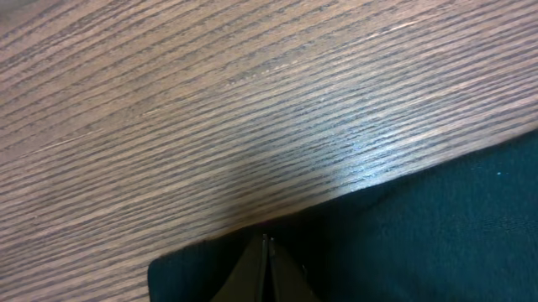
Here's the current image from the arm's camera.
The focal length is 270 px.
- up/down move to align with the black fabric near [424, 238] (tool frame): Up by 0.2 cm
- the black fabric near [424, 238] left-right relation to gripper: Right
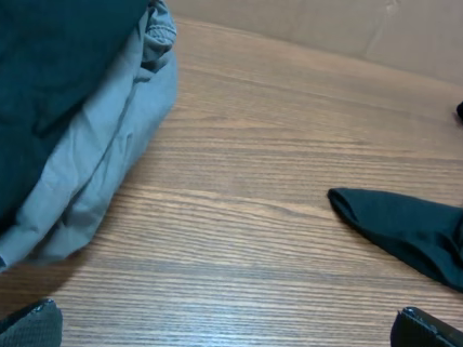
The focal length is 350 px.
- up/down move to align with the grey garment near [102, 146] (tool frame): Up by 1.3 cm
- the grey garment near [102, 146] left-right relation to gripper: Left
